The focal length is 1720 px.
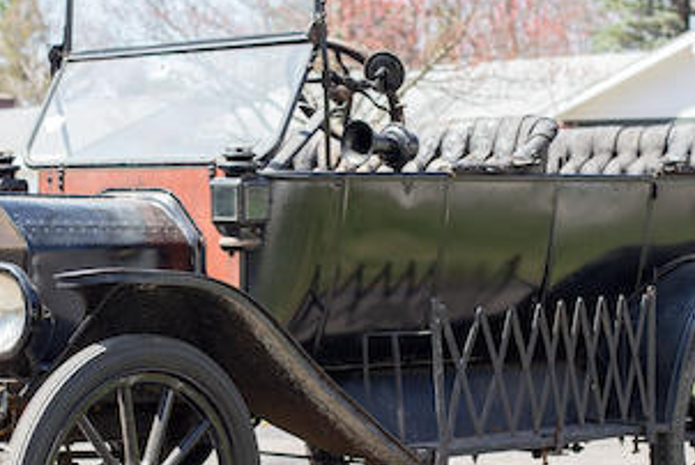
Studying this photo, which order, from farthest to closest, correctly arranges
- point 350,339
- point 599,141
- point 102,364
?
point 599,141, point 350,339, point 102,364

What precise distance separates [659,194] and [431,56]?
20572mm

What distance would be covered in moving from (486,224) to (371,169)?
60 cm

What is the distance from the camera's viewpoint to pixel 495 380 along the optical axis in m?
6.41

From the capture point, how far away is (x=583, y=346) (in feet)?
23.2

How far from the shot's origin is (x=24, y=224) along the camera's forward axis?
5.49 meters

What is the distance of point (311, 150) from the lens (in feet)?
21.1

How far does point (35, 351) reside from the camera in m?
5.48

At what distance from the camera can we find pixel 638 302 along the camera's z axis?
23.7 feet

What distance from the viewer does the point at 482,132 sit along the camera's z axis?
7734 millimetres

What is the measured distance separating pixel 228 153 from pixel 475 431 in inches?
57.9

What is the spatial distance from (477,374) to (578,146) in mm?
1749

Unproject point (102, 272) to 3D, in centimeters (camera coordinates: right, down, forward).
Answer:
(-72, 12, 503)

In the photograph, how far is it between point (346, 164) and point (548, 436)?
129cm

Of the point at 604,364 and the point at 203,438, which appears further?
the point at 604,364

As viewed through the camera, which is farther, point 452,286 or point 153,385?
point 452,286

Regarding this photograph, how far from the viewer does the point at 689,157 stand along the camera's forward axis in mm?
7590

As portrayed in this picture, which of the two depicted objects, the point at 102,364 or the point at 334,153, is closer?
the point at 102,364

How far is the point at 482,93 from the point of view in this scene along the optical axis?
33879 mm

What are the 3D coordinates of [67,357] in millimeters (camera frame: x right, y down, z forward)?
(-874, 392, 5344)

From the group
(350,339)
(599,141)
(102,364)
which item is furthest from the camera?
(599,141)

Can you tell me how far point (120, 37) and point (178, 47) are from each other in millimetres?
451

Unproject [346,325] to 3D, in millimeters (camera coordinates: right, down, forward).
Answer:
(-4, 334, 6181)
